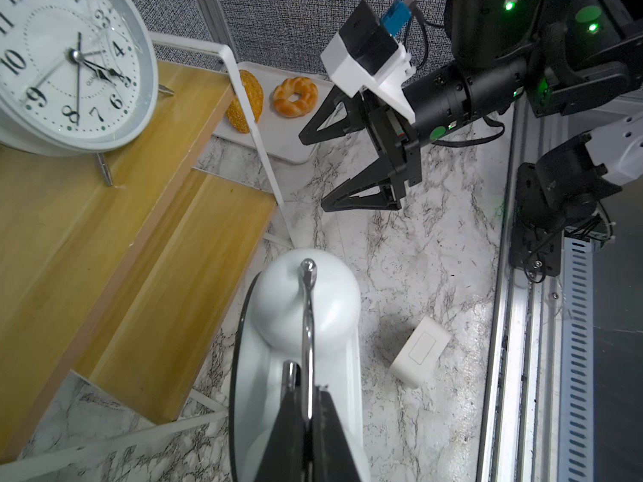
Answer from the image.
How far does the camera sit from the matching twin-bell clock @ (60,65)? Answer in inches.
6 inches
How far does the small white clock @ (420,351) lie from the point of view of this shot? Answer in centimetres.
38 centimetres
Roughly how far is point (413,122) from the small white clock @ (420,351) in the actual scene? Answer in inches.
10 inches
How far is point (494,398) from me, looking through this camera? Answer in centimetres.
43 centimetres
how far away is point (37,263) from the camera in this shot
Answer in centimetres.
18 centimetres
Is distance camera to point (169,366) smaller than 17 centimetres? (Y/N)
N
